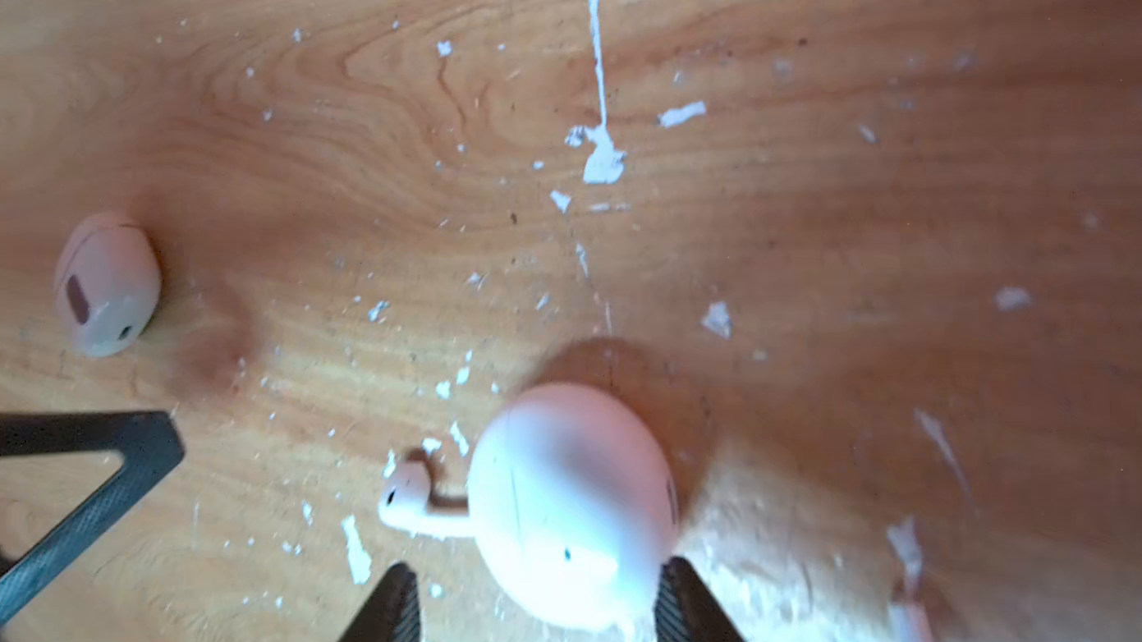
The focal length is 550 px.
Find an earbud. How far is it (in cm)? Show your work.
Position in the image: (407, 509)
Endpoints: (389, 479), (447, 537)
Size in pixels = √((447 − 389)² + (537 − 479)²) = 82 px
Actual size ≈ 2.2 cm
Distance = focal length × actual size ÷ size in pixels = 550 × 2.2 ÷ 82 = 14.8 cm
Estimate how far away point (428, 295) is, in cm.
16.1
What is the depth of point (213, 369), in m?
0.22
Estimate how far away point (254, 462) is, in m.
0.20
